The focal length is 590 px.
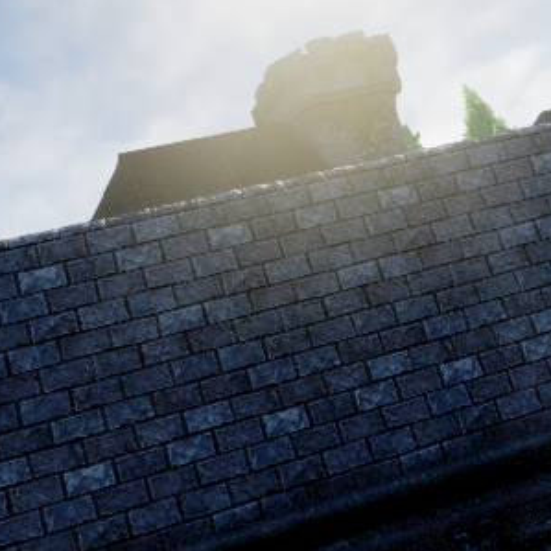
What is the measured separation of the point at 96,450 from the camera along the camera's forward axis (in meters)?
4.02

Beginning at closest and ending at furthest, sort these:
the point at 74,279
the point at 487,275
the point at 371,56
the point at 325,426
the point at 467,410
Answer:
the point at 74,279
the point at 325,426
the point at 467,410
the point at 487,275
the point at 371,56

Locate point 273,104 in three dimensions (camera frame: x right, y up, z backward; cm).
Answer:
(-45, 1184, -4199)

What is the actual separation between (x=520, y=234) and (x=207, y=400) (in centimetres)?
307

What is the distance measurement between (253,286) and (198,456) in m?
1.36

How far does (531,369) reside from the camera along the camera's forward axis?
527 cm

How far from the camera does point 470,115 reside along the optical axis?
35.5m

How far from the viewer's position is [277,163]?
38.1 m

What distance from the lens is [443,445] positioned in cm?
486

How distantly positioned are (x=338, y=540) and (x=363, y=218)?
8.33 feet

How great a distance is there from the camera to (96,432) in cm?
405

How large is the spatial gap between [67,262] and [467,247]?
10.9 feet

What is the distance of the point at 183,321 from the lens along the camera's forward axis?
445 centimetres

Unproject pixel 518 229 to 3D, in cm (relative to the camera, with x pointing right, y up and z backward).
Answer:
(199, 38, -556)

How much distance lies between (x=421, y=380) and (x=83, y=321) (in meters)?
2.67

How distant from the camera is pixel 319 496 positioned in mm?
4460

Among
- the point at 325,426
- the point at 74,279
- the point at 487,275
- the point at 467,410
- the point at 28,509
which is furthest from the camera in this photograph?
the point at 487,275

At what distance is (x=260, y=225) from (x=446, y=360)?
182 cm

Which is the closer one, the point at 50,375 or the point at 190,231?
the point at 50,375

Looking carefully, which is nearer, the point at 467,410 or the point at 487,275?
the point at 467,410

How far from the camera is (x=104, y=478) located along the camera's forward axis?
13.1ft

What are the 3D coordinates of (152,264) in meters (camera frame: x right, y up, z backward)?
(-0.97, 0.08, -4.48)

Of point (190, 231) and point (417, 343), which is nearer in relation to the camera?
point (190, 231)
